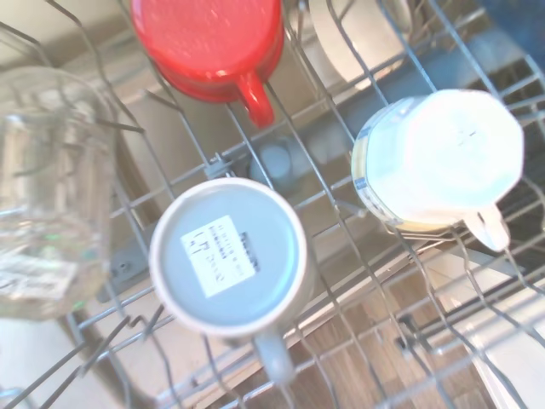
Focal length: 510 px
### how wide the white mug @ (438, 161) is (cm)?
10.2

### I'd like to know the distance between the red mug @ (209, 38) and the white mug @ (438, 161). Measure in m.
0.138

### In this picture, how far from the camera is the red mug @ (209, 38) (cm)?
27.9

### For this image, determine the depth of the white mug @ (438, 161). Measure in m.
0.258

